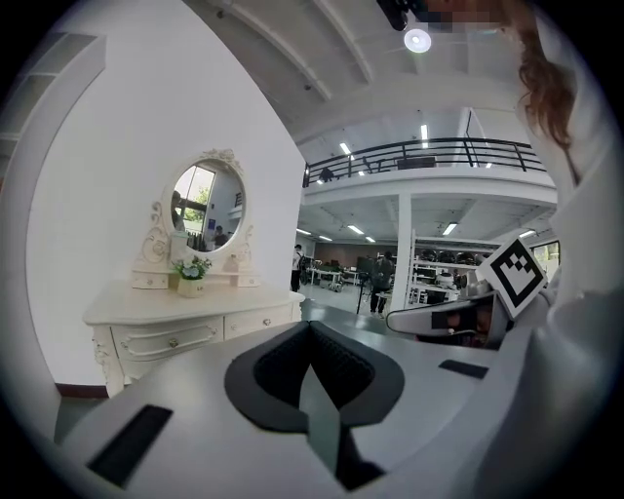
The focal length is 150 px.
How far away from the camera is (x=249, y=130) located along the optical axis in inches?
33.89

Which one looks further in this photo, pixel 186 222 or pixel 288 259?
pixel 288 259

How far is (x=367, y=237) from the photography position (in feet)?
15.864

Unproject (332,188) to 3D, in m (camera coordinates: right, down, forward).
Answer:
(0.534, -1.444, 3.294)

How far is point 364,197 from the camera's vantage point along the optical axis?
290.1 cm

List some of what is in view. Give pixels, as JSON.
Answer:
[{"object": "table", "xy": [146, 306]}]

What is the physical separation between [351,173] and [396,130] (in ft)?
6.258

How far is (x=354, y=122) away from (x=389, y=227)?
3315mm

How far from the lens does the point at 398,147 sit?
2.696 m

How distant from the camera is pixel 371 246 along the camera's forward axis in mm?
4773

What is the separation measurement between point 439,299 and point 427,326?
10.702ft

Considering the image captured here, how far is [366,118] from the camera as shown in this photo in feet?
9.761

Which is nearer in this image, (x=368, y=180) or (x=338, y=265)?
(x=368, y=180)

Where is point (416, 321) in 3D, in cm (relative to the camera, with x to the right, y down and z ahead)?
(12.0, 8.1, 13.5)

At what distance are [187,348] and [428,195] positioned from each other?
136.13 inches

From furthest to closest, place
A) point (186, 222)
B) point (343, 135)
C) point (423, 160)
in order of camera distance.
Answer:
point (343, 135), point (423, 160), point (186, 222)

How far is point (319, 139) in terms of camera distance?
13.056 feet

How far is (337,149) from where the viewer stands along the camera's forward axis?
4.049m
